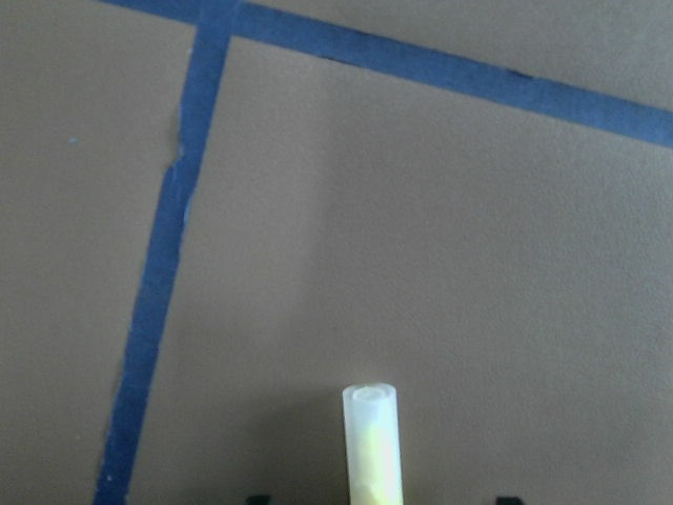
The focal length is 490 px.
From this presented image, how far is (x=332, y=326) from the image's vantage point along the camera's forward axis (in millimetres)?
149

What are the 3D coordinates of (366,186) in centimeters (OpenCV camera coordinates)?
(0.9, -1.9, 14.6)

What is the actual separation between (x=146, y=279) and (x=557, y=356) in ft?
0.422

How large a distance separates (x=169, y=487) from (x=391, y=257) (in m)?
0.100

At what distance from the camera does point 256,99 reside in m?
0.144

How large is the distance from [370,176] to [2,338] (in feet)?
0.402

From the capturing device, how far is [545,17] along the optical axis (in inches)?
5.64

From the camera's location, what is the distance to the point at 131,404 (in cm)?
15.0

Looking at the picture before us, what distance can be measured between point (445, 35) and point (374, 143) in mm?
38

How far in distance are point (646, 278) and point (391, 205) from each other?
82mm

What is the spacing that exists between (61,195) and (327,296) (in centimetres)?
8.5

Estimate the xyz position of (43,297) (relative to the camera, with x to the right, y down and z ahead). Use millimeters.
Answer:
(-89, 14, 147)

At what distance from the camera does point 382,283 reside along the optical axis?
0.488 feet

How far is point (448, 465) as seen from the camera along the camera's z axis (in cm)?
15.4

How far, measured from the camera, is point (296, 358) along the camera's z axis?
15.0 cm

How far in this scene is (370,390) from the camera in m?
0.148

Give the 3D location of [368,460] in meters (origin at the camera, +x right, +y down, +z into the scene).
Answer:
(0.009, 0.063, 0.147)

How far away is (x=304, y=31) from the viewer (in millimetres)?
142
